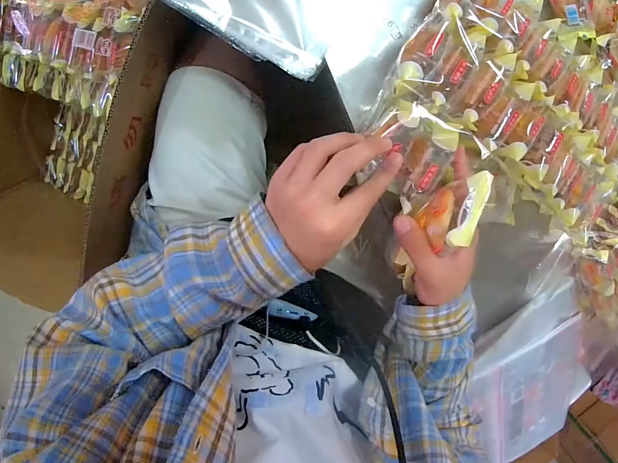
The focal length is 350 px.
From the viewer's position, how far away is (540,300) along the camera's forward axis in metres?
0.438

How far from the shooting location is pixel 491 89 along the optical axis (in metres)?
0.275

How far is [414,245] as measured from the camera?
0.280 metres

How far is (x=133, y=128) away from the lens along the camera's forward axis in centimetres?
40.4

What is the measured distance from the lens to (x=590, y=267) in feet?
1.316

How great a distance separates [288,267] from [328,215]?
63mm

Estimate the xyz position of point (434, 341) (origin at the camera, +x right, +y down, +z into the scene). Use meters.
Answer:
(0.119, 0.111, 0.315)

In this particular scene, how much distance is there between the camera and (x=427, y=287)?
289mm

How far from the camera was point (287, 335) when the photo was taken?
15.43 inches

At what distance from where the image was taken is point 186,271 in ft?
0.967

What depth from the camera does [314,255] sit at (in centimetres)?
28.2

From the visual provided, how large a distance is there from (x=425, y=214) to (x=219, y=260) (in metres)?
0.183

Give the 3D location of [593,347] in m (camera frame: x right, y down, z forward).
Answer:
(0.612, 0.286, 0.555)

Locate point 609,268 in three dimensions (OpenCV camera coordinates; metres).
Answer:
(0.450, 0.072, 0.385)

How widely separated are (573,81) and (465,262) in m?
0.247
